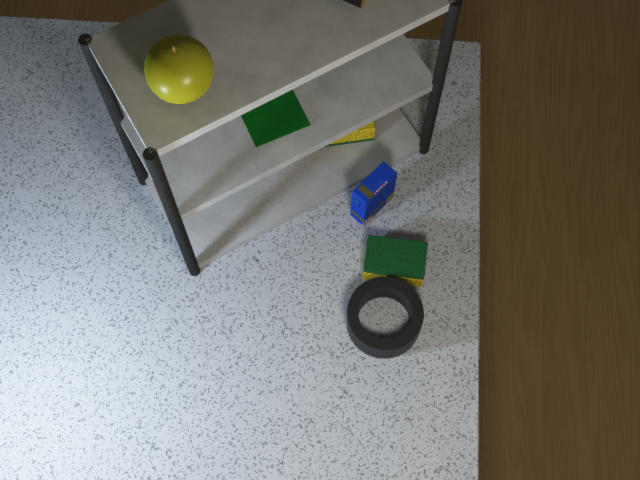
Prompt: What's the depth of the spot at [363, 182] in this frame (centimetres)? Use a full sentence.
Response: The distance between the camera and the spot at [363, 182] comes out to 135 centimeters.

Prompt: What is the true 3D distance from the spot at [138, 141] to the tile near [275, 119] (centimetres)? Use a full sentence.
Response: The distance from the spot at [138, 141] to the tile near [275, 119] is 18 centimeters.

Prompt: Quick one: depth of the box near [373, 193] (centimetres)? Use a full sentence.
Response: The box near [373, 193] lies at roughly 135 centimeters from the camera.

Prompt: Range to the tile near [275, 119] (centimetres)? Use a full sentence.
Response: Relative to the camera, the tile near [275, 119] sits at a depth of 126 centimeters.

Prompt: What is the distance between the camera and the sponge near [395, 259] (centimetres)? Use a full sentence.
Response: Seen from the camera, the sponge near [395, 259] lies at a depth of 136 centimeters.

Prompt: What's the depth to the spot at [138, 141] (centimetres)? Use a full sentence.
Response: Relative to the camera, the spot at [138, 141] sits at a depth of 125 centimeters.

